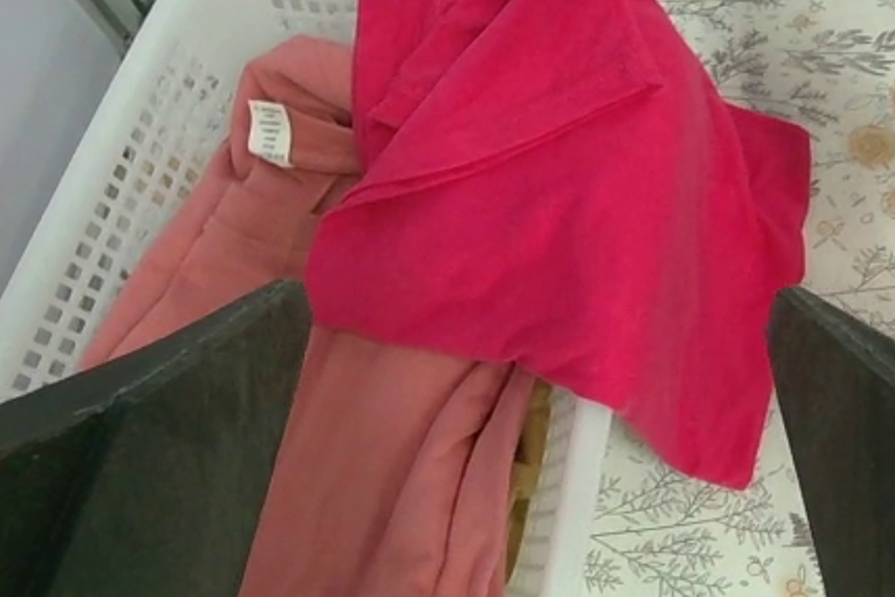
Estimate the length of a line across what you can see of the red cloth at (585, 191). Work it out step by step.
Physical size ≈ 24.4 cm
Edges: (357, 134), (802, 245)
Size in the image = √((802 - 357)² + (245 - 134)²) = 459 px
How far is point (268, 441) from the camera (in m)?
0.13
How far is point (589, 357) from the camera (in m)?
0.32
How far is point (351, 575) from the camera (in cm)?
34.0
